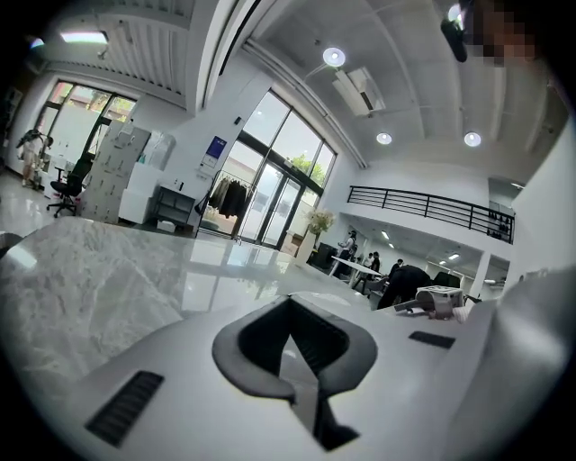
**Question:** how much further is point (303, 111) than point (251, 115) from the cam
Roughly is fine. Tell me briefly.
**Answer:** Close to 2 ft.

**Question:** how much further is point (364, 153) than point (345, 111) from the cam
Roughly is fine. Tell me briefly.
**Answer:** Close to 4 ft.

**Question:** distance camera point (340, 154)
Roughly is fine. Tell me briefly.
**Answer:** 16 ft.

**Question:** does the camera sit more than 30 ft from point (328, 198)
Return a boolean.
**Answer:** False

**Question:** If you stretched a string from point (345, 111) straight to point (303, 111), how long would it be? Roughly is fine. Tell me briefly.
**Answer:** Close to 6 ft.

